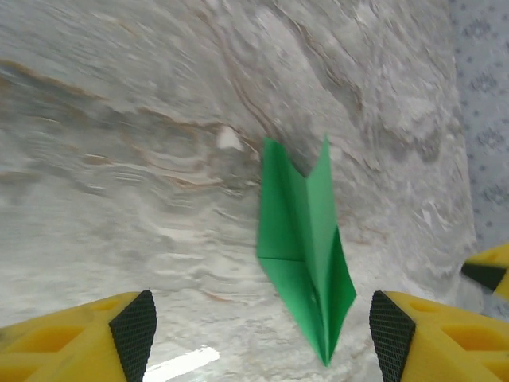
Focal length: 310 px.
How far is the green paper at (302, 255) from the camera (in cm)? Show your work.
True span ≈ 19.1 cm
Edges: (283, 147), (322, 360)
Apparent span = √((322 − 283)² + (360 − 147)²) = 217 px
Distance = focal length × true span / apparent span = 310 × 19.1 / 217 = 27.3 cm
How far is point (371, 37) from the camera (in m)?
0.397
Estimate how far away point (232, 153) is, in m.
0.234
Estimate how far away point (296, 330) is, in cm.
26.1
